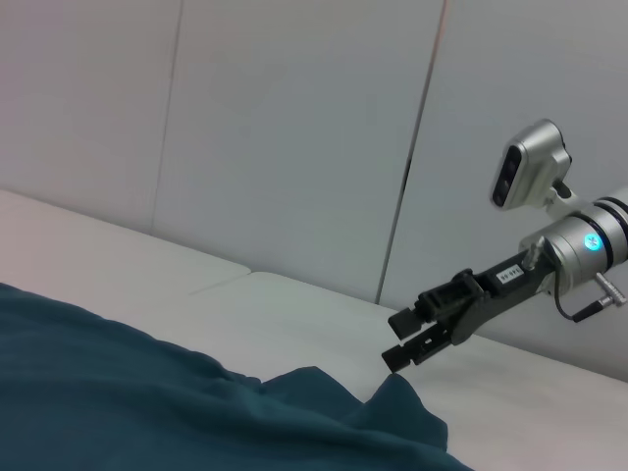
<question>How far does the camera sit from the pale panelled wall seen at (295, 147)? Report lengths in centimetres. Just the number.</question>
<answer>87.7</answer>
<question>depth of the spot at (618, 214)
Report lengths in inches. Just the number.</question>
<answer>21.7</answer>
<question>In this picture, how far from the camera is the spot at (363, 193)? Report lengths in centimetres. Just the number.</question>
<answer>84.9</answer>
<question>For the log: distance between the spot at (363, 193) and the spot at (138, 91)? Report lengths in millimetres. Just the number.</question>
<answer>401</answer>
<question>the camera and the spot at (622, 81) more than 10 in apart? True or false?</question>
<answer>True</answer>
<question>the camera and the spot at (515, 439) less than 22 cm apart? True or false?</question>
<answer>False</answer>
